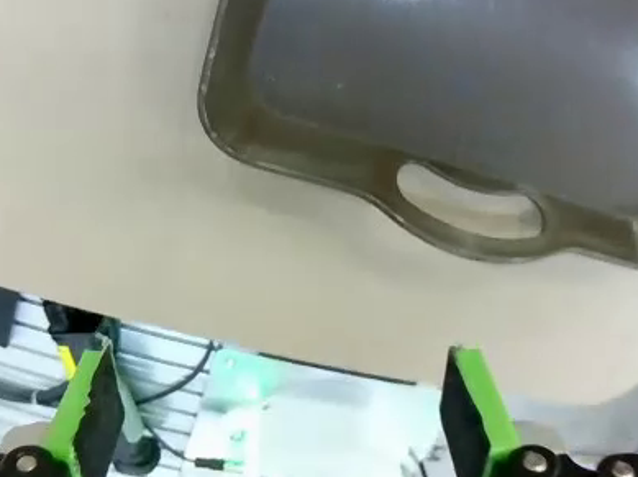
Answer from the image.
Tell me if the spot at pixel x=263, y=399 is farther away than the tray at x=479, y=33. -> Yep.
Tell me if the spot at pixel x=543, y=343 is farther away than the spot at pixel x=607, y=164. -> Yep.
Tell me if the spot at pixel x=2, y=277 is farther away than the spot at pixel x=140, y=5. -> Yep.
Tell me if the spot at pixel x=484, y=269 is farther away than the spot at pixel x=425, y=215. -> Yep.
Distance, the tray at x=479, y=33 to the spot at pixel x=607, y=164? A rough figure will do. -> It's about 11 cm.
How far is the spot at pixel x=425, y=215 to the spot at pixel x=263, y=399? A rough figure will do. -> That's roughly 32 cm.
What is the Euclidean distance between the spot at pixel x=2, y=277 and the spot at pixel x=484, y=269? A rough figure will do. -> Best guess: 28 cm.
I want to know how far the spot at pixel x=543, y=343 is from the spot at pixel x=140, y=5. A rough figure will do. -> About 31 cm.
